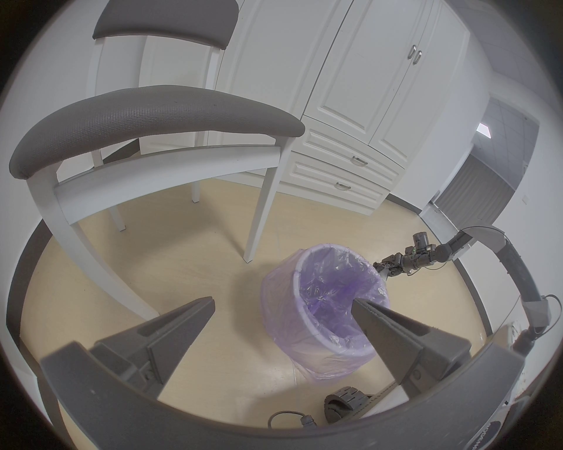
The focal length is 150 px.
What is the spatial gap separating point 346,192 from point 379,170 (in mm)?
255

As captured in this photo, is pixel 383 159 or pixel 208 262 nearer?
pixel 208 262

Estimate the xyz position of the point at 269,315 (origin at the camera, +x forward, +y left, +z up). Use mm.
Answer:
(246, 21, -161)

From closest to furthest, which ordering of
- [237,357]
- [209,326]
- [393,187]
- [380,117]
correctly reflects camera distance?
[237,357] < [209,326] < [380,117] < [393,187]

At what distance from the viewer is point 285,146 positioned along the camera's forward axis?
255 mm

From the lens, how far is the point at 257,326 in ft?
1.213

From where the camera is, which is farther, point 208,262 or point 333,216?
point 333,216

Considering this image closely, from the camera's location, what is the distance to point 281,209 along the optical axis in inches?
31.23

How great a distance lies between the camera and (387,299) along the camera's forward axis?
267mm

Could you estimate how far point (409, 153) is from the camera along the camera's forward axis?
73.0cm

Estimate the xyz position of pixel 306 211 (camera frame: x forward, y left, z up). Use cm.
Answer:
(85.7, -14.3, 8.2)

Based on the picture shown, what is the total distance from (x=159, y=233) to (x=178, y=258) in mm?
140

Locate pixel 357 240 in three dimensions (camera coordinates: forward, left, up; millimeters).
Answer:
(822, -441, -85)

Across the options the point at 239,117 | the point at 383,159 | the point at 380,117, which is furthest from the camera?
the point at 383,159

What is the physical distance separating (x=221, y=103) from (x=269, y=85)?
600 millimetres

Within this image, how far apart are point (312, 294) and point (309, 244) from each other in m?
0.337

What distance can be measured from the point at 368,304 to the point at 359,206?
43.36 inches

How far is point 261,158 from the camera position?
236 mm

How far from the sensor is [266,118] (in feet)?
0.525

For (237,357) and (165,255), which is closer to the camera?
(237,357)

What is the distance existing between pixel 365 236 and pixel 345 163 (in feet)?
1.532

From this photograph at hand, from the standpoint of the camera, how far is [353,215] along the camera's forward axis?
1.025 metres

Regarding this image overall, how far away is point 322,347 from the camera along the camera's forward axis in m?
0.180
